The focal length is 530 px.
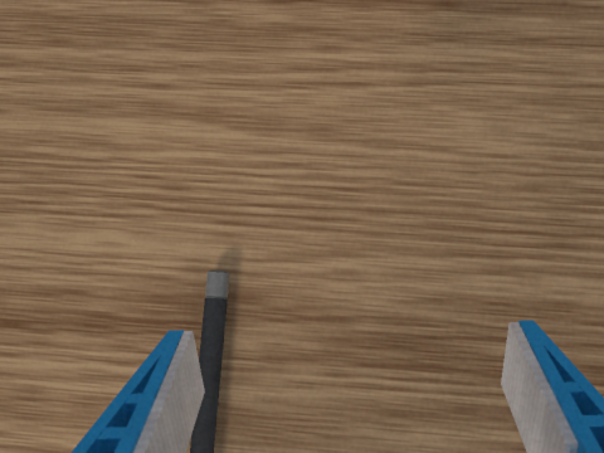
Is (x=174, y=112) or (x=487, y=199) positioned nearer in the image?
(x=487, y=199)

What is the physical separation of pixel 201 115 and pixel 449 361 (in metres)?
0.152

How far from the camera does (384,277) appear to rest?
0.221m

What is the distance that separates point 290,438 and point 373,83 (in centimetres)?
15.5

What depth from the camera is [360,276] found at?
0.728 feet

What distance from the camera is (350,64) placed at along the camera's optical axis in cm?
23.8

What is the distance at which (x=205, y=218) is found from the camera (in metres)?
0.235

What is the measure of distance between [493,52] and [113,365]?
21.2cm

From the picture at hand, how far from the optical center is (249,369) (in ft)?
0.728

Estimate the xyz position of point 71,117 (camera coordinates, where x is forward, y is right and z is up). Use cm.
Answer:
(25.2, -10.5, 5.0)

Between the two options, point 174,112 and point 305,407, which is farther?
point 174,112

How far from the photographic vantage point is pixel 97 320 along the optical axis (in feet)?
0.769

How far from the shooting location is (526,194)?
218 mm

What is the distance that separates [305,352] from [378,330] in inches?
1.24

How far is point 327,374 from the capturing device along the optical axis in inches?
8.55

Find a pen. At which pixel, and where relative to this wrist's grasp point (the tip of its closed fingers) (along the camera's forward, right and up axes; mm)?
[210, 359], offset (99, -47, -24)

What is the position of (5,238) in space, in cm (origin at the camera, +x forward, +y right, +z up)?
(24.6, -13.1, -0.5)
